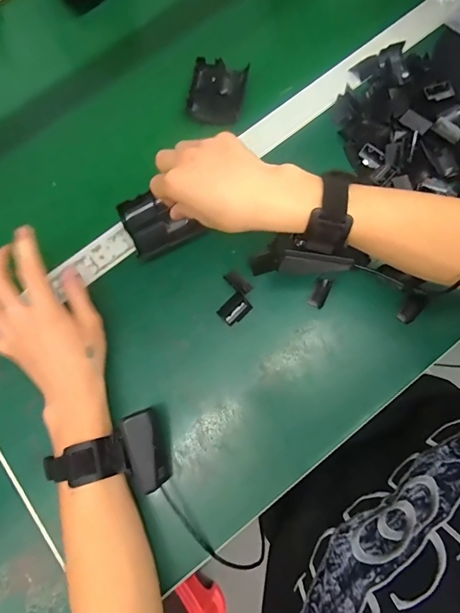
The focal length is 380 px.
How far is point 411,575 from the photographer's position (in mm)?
209

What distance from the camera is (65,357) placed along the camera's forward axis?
352mm

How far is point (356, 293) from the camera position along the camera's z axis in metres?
0.402

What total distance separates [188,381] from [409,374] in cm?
23.1

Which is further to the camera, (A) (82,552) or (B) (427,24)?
(B) (427,24)

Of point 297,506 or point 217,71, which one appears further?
point 217,71

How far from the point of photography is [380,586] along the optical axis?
21.7 cm

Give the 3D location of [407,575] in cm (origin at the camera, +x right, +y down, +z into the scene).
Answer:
(9.9, 15.0, 21.1)

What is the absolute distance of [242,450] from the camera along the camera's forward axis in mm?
377

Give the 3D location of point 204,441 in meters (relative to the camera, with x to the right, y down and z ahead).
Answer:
(-0.025, 0.135, 0.379)

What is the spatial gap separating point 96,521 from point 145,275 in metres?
0.236

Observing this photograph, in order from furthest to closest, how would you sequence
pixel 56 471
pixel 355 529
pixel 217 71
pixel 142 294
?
1. pixel 217 71
2. pixel 142 294
3. pixel 56 471
4. pixel 355 529

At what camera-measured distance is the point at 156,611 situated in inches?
12.24

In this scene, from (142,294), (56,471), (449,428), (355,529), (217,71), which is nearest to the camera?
(355,529)

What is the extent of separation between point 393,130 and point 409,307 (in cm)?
20.2

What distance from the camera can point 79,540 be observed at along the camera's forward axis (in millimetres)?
318

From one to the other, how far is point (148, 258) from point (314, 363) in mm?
211

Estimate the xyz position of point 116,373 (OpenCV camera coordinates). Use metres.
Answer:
(-0.115, 0.068, 0.386)

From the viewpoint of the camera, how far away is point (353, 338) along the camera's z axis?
0.399 meters

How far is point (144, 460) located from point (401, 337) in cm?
28.1

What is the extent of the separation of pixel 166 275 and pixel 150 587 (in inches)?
11.42

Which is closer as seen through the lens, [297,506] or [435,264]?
[435,264]

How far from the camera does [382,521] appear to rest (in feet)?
0.850
